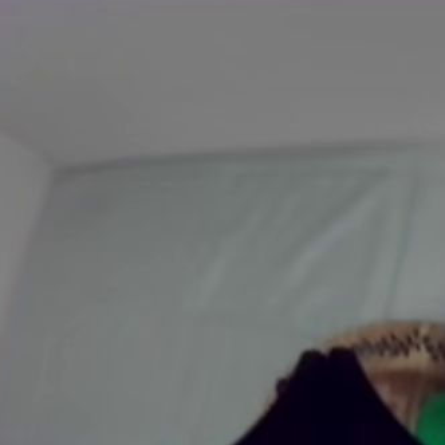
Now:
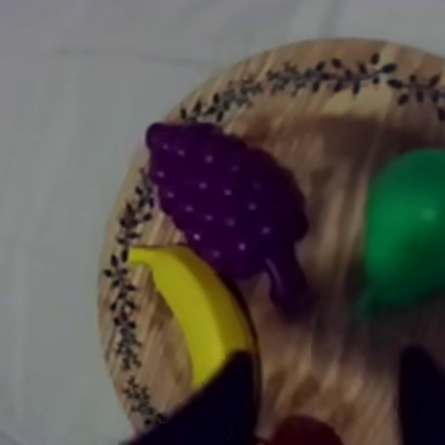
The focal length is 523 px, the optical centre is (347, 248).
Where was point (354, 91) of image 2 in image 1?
[405, 354]
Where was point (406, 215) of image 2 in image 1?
[436, 432]
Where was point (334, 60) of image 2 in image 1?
[392, 335]
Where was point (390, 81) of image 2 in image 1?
[426, 346]
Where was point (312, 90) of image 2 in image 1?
[380, 355]
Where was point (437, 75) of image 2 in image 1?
out of view
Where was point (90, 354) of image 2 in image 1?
out of view
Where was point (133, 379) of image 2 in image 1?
out of view
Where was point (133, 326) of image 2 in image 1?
out of view
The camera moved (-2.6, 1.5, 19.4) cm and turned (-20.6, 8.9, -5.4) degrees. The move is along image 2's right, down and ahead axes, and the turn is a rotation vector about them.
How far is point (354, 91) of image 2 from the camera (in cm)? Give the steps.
Match in image 1: (405, 354)
Lens distortion: too large to triangulate
Depth by eye ~ 28.6 cm
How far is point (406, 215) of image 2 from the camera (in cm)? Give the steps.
Match in image 1: (436, 432)
Lens distortion: too large to triangulate
Depth by eye ~ 22.5 cm
